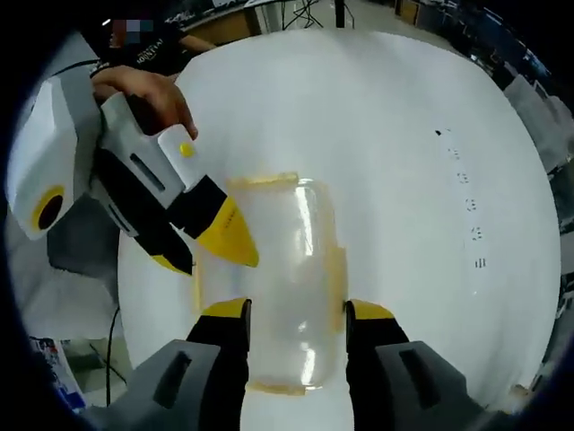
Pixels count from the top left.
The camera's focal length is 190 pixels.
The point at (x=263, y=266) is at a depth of 20.1 centimetres.
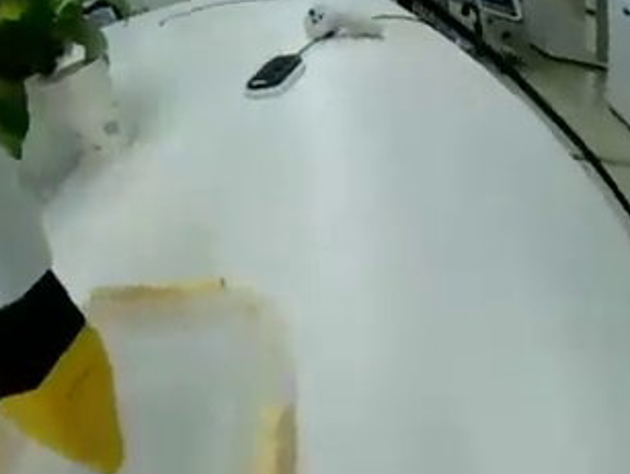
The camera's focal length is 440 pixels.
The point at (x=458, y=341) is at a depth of 22.5 centimetres.
